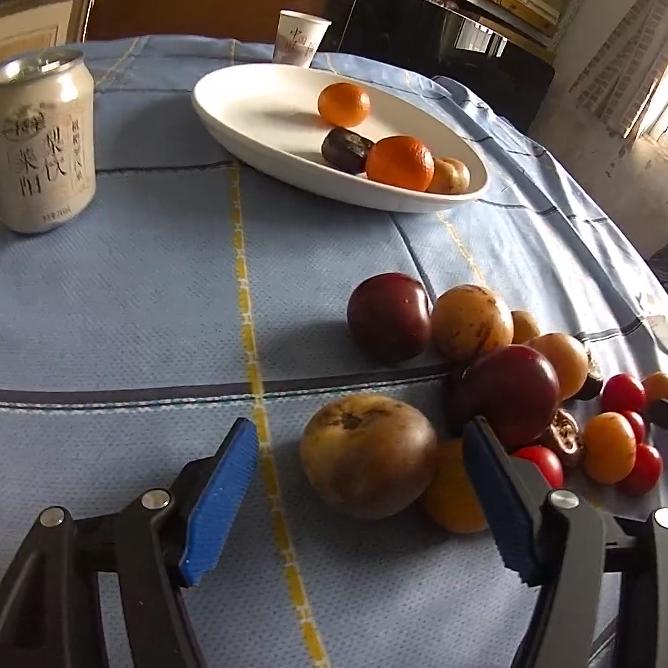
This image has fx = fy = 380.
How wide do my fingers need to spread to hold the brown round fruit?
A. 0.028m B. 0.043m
B
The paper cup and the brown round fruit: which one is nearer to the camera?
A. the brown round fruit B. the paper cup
A
